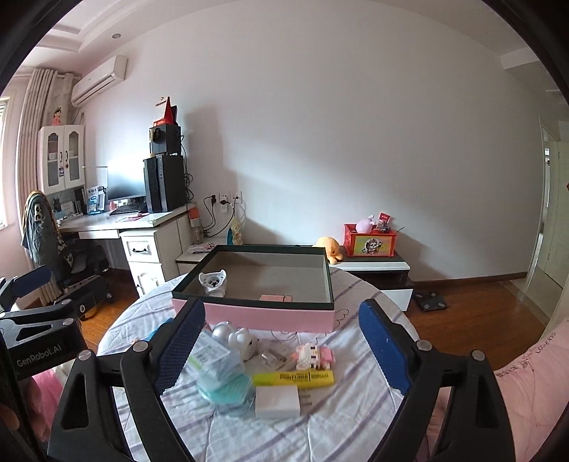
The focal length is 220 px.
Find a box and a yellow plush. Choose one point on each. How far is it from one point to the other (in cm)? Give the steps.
Box: pixel (297, 272), depth ≈ 52.8 cm
Yellow plush: pixel (333, 247), depth ≈ 127.4 cm
Gap in the image plane ≈ 27.4 cm
Depth gap = 127.4 - 52.8 = 74.6 cm
Straight-line distance = √(gap in the image plane² + depth gap²) = √(27.4² + 74.6²) = 79.5 cm
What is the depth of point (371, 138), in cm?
130.2
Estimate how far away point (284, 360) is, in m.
0.269
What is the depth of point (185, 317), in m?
0.089
